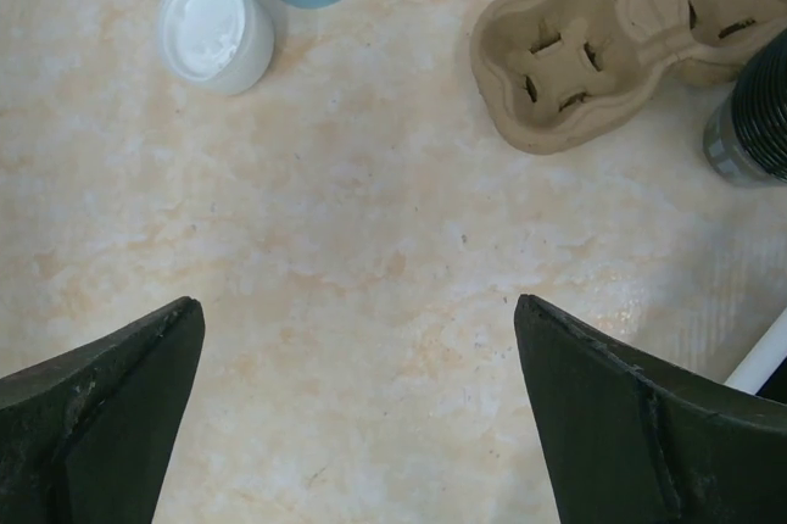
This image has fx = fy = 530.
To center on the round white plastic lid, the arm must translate left.
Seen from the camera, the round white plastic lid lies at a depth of 0.43 m.
